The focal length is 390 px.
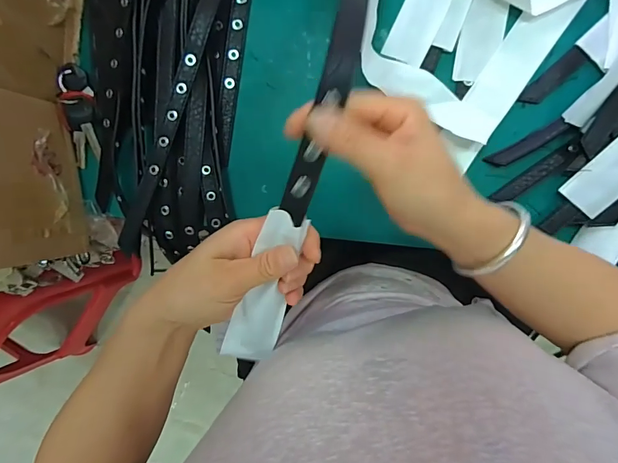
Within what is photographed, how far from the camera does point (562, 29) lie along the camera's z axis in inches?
15.18

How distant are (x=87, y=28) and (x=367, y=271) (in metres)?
0.422

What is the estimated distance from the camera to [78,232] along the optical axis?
44.2 centimetres

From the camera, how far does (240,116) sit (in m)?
0.433

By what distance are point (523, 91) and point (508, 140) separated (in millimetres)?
51

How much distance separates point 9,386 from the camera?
1.283 metres

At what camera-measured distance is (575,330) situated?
0.982ft

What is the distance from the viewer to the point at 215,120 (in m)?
0.424

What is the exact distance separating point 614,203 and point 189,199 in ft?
1.431

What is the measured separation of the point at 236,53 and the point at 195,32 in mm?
48

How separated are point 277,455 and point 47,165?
0.366 meters

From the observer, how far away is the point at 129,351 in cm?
30.2

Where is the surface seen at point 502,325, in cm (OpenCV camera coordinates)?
(15.8, 7.6, 31.2)

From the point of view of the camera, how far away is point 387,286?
0.471 metres

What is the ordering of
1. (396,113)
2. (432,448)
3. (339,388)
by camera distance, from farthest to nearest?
(339,388), (396,113), (432,448)

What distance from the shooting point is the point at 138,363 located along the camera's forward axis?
310 mm

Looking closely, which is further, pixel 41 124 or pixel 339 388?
pixel 41 124

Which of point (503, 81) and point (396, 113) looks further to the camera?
point (503, 81)

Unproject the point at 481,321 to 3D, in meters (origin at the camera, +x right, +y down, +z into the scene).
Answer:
(0.142, 0.074, 0.316)

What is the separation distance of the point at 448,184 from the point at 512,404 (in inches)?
5.37

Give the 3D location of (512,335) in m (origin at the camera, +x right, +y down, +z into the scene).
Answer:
(0.160, 0.082, 0.300)

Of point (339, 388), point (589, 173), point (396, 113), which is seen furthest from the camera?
point (589, 173)

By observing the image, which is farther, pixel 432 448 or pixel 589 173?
pixel 589 173
